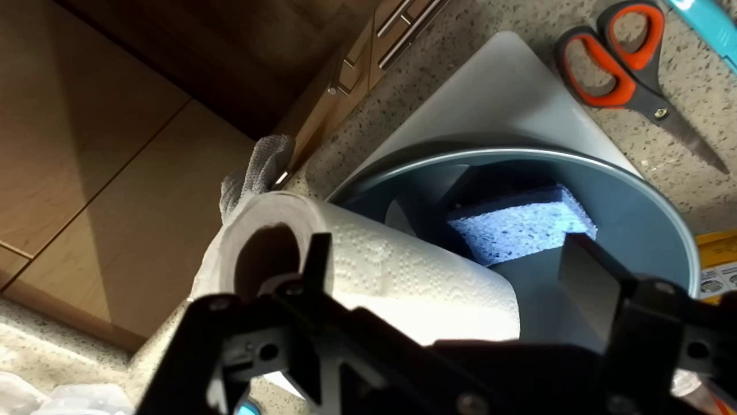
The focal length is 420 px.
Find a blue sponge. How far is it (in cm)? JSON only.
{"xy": [513, 226], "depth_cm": 35.8}
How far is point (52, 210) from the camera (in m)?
0.681
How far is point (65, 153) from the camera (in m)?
0.762
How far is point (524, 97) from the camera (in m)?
0.335
